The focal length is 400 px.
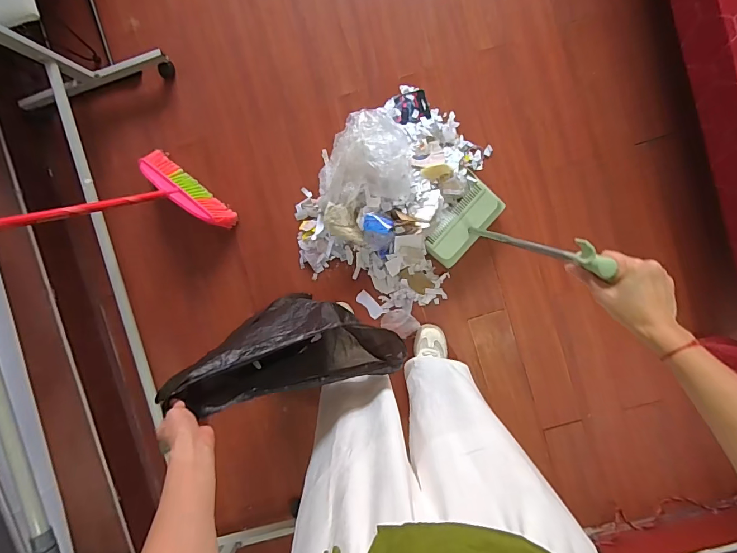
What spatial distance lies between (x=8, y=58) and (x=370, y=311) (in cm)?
131.1

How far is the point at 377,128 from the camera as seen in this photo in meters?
1.099

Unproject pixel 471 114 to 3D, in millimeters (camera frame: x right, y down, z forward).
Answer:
(314, -497, 1166)

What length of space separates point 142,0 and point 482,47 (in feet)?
3.494

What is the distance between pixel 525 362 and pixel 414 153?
2.366 ft

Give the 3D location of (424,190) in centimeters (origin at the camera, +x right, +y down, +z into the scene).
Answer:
(16.2, -24.9, 111.3)

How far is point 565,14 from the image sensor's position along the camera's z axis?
109.7 cm

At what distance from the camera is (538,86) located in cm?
114.1

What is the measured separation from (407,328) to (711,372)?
80.8 cm

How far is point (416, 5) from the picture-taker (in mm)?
1129

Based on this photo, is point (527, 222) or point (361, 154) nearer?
point (361, 154)

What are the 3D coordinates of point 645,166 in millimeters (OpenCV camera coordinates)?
(798, -321, 1111)

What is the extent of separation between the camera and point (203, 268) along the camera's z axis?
1.262 meters

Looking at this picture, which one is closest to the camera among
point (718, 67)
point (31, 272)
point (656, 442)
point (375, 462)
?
point (375, 462)

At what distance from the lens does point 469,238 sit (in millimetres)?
1114

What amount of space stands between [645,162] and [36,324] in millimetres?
1722

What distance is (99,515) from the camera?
1.109m

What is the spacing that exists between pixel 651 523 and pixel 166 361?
5.032 ft

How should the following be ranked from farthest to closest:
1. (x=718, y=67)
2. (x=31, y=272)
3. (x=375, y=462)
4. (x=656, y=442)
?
(x=656, y=442) > (x=31, y=272) > (x=718, y=67) > (x=375, y=462)

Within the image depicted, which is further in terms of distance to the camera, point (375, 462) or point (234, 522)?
point (234, 522)

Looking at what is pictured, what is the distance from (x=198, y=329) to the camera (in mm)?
1273

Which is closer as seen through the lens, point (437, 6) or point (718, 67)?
point (718, 67)

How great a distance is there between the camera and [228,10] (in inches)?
46.16
